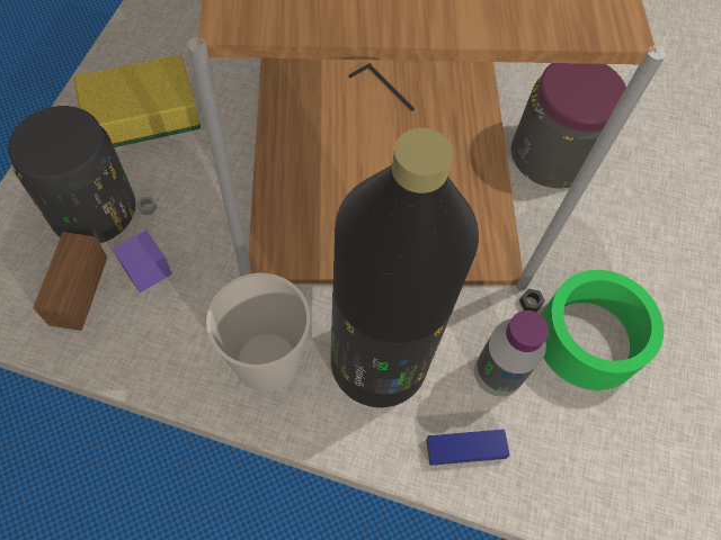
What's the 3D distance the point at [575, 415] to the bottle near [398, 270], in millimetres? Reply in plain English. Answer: The distance is about 305 mm.
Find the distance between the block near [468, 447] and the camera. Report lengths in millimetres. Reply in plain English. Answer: That's 588 mm.
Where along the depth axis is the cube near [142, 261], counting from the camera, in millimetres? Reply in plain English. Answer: 628 mm, roughly.
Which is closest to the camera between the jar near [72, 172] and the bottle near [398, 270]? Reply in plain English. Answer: The bottle is the nearer one.
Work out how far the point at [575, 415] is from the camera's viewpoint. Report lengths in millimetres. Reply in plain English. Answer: That's 619 mm.
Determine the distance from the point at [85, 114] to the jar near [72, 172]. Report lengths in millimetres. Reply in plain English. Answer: Roughly 61 mm in a straight line.
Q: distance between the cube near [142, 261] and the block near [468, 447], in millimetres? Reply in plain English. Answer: About 329 mm apart.
